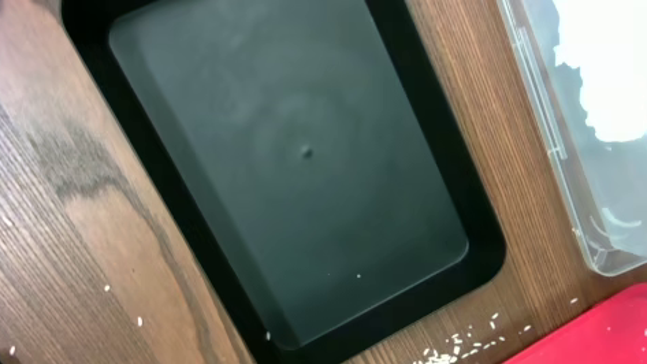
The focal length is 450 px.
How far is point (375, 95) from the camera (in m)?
0.316
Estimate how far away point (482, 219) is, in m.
0.343
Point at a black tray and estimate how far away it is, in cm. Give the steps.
Location: (275, 96)
Edge pixels: (166, 202), (427, 57)
Apparent size = sqrt((427 - 166)^2 + (202 - 57)^2) = 299 px
Real size ≈ 20.7 cm
Depth = focal length * real size / apparent size = 450 * 20.7 / 299 = 31.2 cm
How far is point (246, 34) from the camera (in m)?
0.294
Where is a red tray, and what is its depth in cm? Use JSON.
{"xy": [627, 346], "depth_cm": 39.0}
